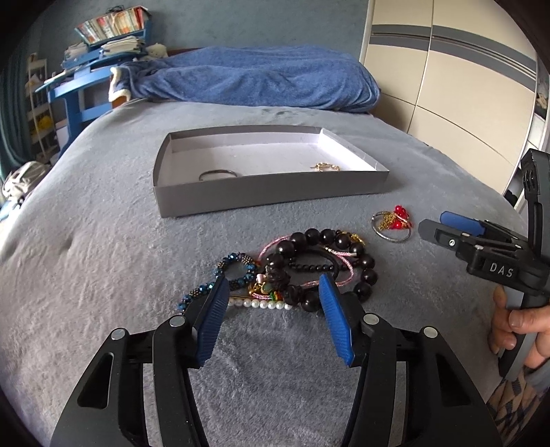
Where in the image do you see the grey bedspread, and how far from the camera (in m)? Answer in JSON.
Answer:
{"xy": [103, 241], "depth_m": 0.155}

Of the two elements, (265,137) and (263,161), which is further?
(265,137)

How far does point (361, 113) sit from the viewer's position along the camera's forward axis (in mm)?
976

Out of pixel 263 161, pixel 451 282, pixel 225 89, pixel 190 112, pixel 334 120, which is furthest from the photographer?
pixel 225 89

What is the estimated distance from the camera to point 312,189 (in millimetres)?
229

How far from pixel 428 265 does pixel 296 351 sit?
0.540 ft

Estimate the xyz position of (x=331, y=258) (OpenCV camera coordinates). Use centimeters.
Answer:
(4.7, 2.6, 17.1)

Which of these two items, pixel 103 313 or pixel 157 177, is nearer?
pixel 103 313

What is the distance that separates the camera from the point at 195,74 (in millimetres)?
753

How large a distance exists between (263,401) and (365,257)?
0.434 ft

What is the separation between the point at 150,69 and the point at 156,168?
104.5cm

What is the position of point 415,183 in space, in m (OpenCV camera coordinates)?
(0.279, -0.088, 0.347)

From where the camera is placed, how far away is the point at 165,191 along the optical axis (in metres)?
0.166

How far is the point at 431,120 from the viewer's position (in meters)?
1.055

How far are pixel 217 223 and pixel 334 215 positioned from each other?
4.85 inches

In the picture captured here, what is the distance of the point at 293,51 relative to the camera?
0.960 m

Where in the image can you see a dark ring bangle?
(218, 174)

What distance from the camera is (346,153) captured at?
0.340 m

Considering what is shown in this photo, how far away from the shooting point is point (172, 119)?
0.492 m
